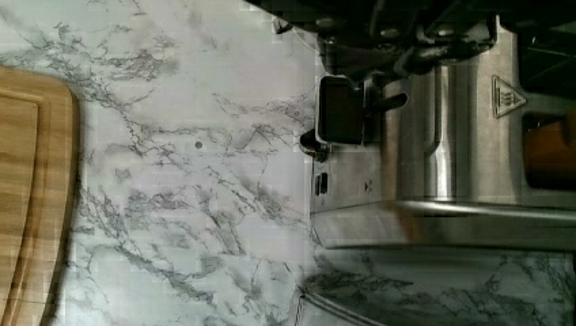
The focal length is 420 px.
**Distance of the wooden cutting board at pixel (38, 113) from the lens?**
0.321 m

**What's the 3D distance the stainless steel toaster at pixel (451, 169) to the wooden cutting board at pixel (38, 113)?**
0.298 m

